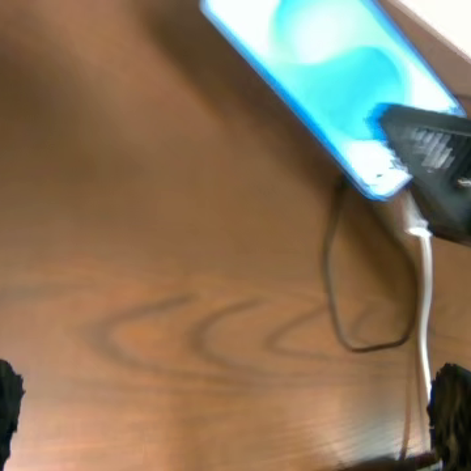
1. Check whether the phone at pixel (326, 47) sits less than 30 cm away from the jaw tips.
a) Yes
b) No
a
